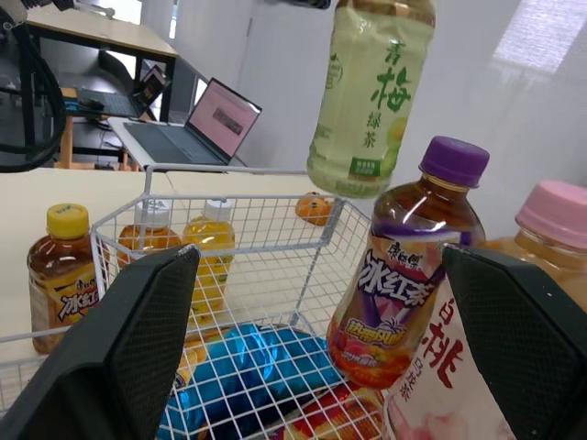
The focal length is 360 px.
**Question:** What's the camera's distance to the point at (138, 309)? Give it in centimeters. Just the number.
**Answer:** 6.5

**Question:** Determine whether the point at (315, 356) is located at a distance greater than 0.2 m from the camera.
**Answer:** Yes

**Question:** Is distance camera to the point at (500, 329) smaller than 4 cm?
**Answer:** No

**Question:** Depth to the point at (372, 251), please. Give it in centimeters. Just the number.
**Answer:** 22.0

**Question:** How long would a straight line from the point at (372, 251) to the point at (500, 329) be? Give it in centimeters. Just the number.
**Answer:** 14.3

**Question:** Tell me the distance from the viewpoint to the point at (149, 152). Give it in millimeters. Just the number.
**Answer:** 1041

